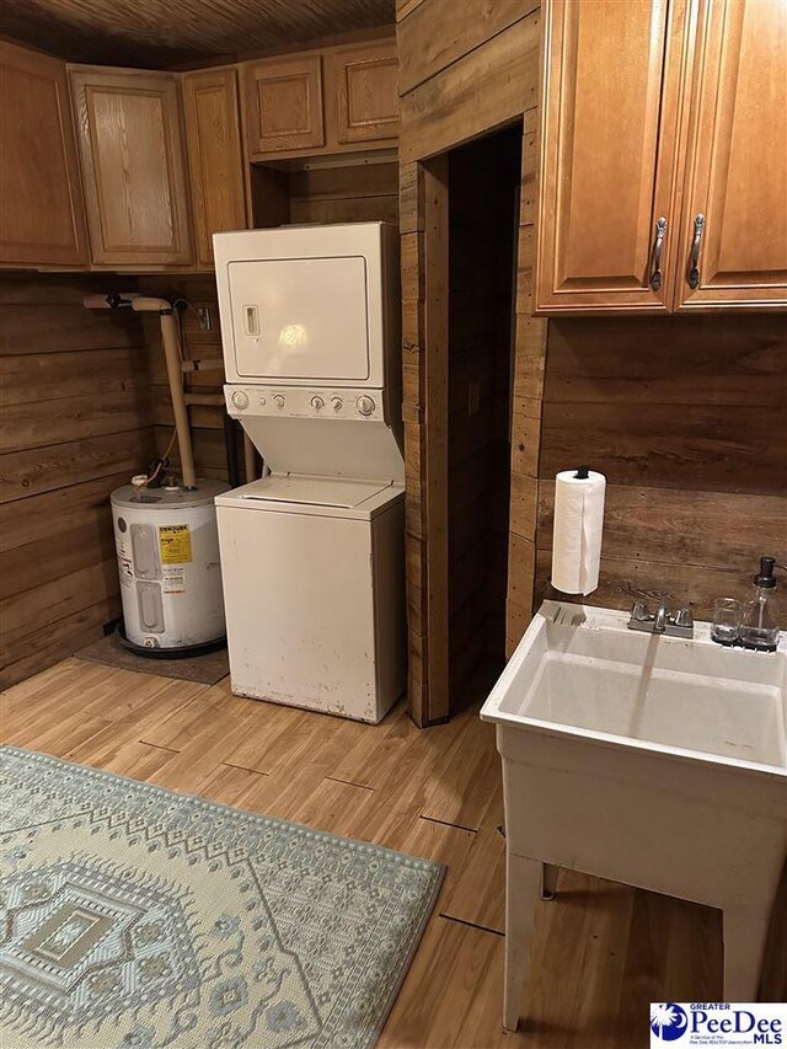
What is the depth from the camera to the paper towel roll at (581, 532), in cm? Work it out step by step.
Edge pixels: (581, 468), (573, 596)
Physical span parallel to the image plane: about 28.1 cm
Apparent span = sqrt((581 - 573)^2 + (596 - 468)^2) = 128 px
Focal length: about 720 px
Depth = focal length * physical span / apparent span = 720 * 28.1 / 128 = 158.1 cm
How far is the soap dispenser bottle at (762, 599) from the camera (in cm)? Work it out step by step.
Edge pixels: (767, 556), (757, 651)
Physical span parallel to the image plane: about 20.5 cm
Apparent span = sqrt((767 - 757)^2 + (651 - 556)^2) = 96 px
Depth = focal length * physical span / apparent span = 720 * 20.5 / 96 = 153.8 cm
